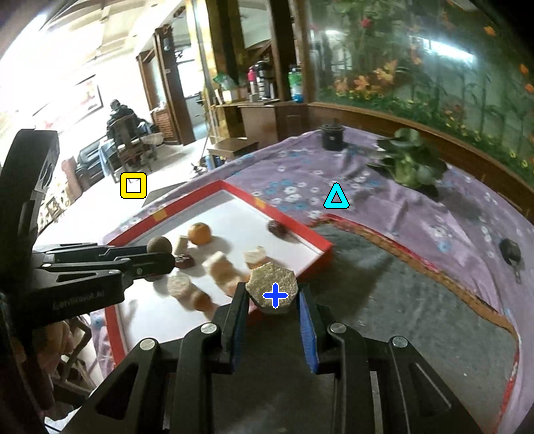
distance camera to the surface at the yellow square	2386mm
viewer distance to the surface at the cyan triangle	345mm
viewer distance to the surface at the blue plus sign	108mm
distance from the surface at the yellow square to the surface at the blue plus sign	3069mm
